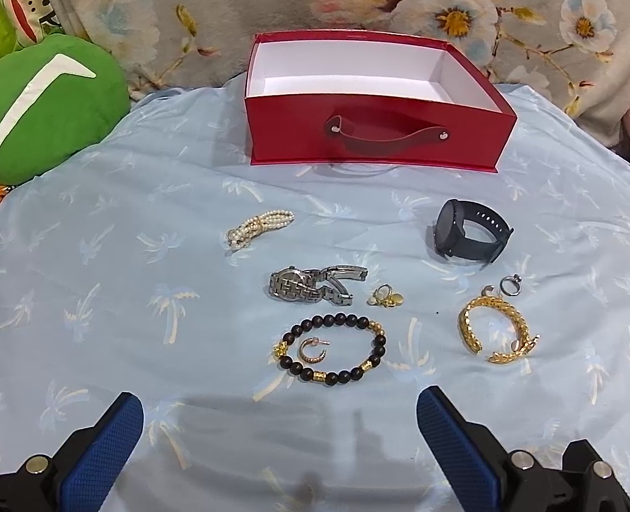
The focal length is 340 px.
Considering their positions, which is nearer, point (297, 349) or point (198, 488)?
point (198, 488)

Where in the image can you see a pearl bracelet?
(259, 228)

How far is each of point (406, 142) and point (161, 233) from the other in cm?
27.2

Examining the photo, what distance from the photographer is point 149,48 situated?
49.6 centimetres

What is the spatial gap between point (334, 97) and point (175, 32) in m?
0.395

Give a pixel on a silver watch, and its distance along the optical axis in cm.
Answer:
(313, 283), 24.8 cm

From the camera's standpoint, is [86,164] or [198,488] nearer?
[198,488]

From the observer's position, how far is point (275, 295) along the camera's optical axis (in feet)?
0.817

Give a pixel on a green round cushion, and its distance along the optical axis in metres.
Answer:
[37,108], 0.386 metres

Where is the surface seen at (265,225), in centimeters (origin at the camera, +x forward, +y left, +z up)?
(29.6, 4.3, 2.8)

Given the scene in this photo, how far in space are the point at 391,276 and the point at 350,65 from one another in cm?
42.6

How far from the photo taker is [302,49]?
1.583ft

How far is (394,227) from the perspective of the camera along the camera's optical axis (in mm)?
307

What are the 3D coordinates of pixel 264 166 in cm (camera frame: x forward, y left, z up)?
(38.6, 5.8, 10.7)

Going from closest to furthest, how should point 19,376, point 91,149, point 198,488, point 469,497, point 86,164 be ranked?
point 469,497 < point 198,488 < point 19,376 < point 86,164 < point 91,149

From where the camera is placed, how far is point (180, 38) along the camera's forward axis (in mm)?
490

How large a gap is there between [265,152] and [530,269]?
1.029 feet

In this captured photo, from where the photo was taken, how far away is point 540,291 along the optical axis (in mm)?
258

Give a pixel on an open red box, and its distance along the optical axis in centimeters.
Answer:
(377, 130), 35.8 centimeters

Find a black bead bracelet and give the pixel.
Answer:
(334,342)

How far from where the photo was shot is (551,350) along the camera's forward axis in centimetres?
21.6

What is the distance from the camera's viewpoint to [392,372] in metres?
0.206
